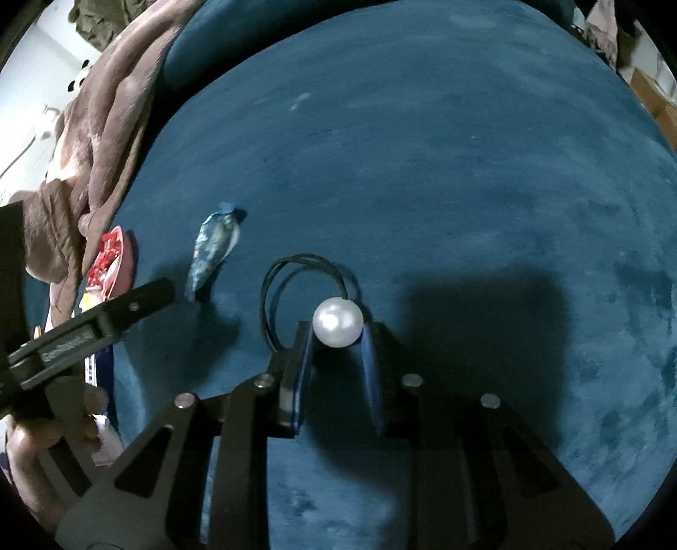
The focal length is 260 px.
wrapper pixel	(212, 250)
the blue velvet seat located at (444, 191) camera range	135 millimetres
3D distance between the spot at (511, 392) and the spot at (380, 306)	81 millimetres
distance from camera to the white pearl bead	122 millimetres
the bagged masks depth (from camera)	no bagged masks visible
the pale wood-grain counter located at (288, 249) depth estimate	not in frame
the spot at (308, 215) depth (from camera)	166 millimetres
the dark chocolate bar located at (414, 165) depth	not in frame
